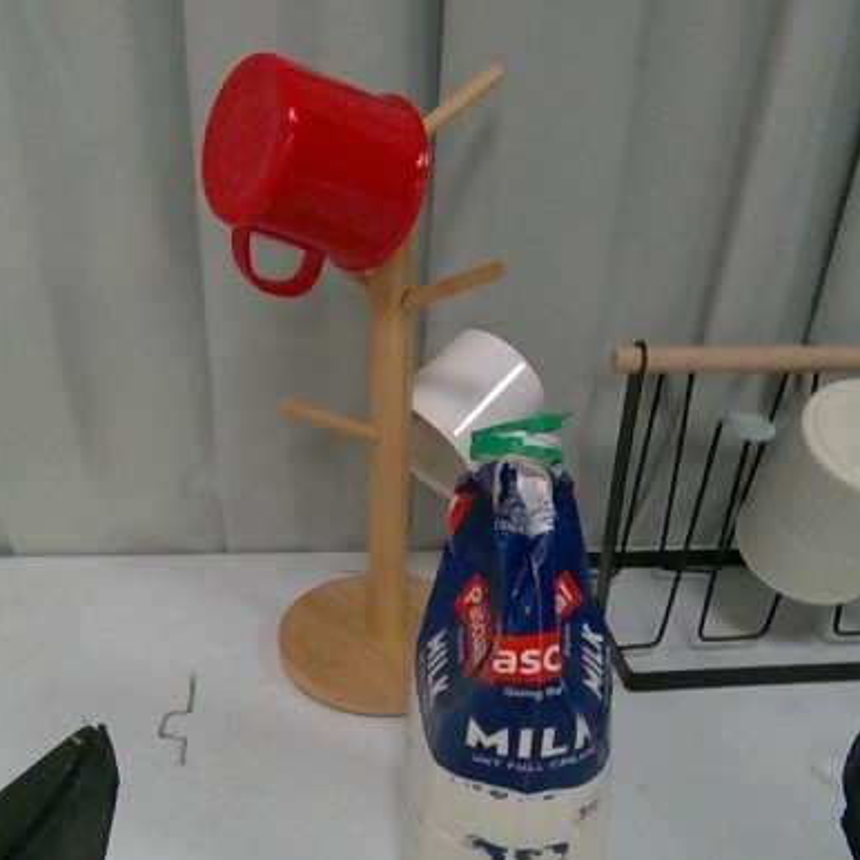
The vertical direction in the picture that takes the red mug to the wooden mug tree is down.
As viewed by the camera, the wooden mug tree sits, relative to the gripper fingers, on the left.
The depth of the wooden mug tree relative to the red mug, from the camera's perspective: farther.
